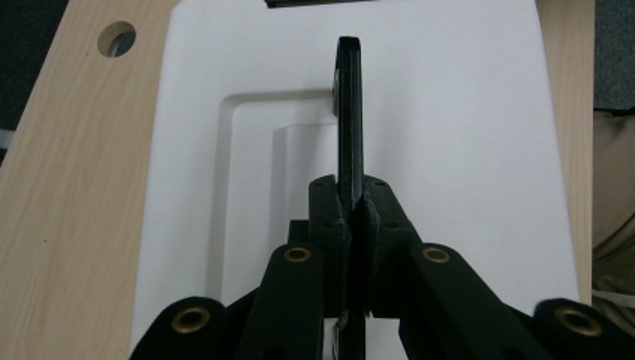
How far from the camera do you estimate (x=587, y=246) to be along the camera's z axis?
0.28 meters

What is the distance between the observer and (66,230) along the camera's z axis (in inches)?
13.36

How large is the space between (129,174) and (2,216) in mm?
151

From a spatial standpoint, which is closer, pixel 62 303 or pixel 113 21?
pixel 62 303

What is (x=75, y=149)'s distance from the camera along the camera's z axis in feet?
1.19

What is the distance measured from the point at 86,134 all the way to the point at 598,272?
609 millimetres

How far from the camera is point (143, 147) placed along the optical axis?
1.149 ft

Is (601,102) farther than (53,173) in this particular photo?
Yes

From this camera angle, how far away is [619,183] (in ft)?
1.20

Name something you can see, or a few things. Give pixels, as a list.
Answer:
- lid handle (348, 113)

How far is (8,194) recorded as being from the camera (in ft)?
1.18

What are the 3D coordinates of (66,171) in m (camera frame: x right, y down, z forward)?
(-0.277, -0.009, 0.356)

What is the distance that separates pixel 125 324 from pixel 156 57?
288 mm

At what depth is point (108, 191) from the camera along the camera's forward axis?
13.53 inches

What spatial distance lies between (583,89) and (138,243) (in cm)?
45.9

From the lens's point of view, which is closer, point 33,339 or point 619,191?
point 33,339

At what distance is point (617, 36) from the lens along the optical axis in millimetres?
953

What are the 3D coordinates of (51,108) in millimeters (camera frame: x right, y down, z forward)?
(-313, -84, 379)
